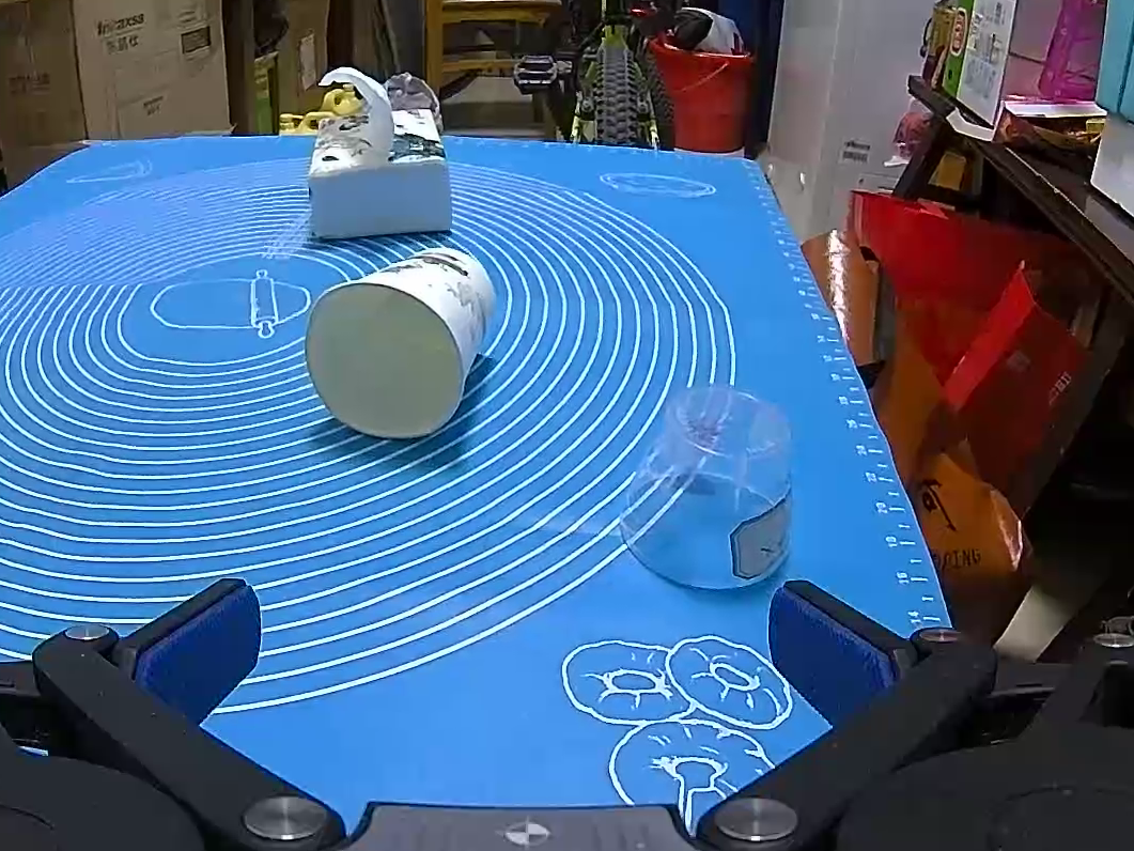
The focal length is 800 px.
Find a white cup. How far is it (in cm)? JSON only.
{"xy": [395, 340], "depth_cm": 31.3}
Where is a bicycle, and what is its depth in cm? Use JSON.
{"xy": [609, 94], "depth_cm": 90.6}
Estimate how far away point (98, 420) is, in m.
0.341
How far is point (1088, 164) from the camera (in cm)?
77.5
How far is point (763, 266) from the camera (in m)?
0.498
